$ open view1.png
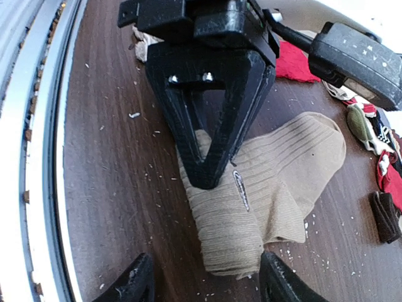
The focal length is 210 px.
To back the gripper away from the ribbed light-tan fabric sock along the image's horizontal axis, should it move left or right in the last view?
left

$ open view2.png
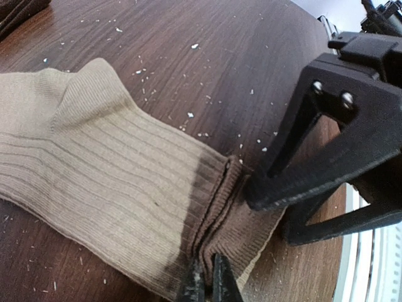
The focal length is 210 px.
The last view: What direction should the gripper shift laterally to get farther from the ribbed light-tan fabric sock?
right

